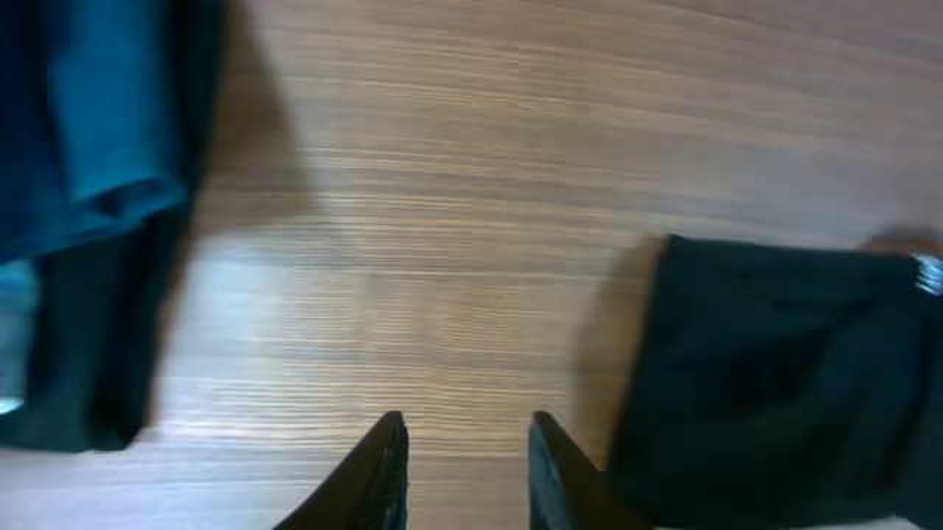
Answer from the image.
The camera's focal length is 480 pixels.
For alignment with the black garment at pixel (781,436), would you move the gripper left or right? Right
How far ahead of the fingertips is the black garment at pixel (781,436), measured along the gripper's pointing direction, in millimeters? Around 152 mm
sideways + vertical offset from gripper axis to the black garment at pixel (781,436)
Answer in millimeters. 196 mm right, 157 mm down
